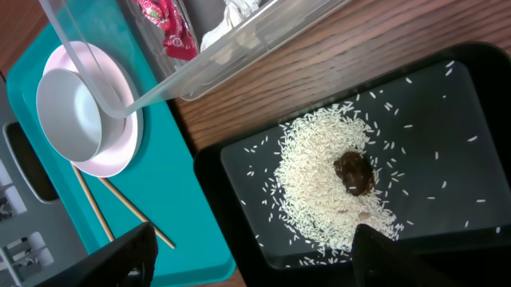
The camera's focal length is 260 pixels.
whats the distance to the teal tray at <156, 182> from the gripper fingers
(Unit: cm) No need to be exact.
30
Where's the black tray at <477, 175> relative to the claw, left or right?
right
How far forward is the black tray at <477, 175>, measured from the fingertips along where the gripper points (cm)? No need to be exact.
11
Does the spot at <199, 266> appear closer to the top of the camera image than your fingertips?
no
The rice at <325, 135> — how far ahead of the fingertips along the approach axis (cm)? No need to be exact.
16
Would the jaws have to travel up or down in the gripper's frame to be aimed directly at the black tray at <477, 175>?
down
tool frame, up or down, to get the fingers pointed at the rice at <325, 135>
down
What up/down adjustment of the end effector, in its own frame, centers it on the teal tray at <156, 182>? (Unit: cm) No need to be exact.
down: 13
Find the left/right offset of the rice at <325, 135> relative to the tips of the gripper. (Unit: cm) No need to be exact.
right: 7
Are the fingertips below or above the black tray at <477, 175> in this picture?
below
